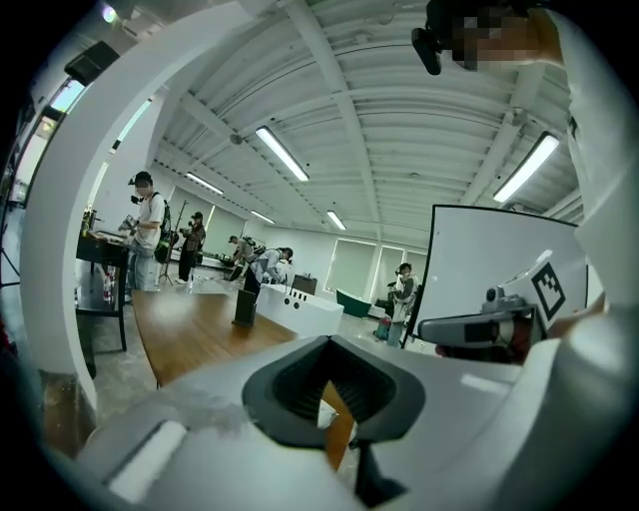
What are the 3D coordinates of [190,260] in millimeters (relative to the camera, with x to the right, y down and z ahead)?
(-2884, 72, 2666)

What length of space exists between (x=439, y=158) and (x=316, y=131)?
1.728 meters

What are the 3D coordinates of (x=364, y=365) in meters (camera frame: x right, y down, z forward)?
(0.022, 0.056, 0.067)

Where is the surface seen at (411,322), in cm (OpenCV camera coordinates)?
(54.9, 40.1, 80.2)

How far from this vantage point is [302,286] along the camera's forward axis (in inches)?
187.28

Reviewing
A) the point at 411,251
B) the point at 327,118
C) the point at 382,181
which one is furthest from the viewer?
the point at 411,251

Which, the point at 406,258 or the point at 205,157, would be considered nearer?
the point at 205,157

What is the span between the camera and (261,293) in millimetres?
2586

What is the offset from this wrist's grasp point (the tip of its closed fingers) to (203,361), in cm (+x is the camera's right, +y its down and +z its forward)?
(-33.6, 23.4, 18.9)

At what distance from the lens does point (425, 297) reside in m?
0.791

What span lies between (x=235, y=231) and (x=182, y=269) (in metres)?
2.396

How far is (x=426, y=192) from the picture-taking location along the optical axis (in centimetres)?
221.4

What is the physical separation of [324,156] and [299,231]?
9.770ft

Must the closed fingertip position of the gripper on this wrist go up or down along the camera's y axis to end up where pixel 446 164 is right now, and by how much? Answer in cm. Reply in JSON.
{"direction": "up", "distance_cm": 134.4}

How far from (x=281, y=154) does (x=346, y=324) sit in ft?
11.869

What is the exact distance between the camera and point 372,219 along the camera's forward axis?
3.871 meters

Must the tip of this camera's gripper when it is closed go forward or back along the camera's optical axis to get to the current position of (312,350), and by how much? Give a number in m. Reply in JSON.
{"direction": "back", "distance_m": 0.026}

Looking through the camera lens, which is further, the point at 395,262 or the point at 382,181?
the point at 395,262

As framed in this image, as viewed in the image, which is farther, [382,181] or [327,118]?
[382,181]

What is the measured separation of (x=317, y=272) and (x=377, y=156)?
3.524 meters

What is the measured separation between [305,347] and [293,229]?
5.133 m

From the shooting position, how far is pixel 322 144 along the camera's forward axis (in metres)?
1.942

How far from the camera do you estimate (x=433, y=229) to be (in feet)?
2.759

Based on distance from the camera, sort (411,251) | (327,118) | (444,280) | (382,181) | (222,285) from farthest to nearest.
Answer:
(411,251) > (222,285) > (382,181) > (327,118) > (444,280)

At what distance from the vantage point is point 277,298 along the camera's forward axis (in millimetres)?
2445

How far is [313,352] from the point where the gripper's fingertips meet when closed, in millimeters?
30

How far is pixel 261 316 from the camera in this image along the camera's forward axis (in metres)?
0.771
